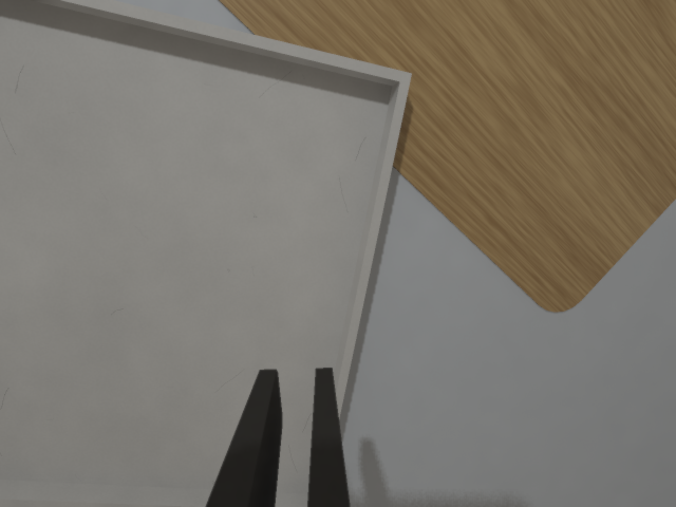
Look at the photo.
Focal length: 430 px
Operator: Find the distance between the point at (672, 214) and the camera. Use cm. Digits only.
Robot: 19.7
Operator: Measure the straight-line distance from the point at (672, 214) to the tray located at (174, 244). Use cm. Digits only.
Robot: 21.7
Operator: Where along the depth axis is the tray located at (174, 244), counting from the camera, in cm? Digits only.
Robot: 16.2
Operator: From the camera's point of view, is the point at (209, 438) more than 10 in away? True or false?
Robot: False.
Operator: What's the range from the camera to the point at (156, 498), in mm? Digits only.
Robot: 177
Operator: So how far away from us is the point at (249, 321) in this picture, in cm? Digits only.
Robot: 17.3
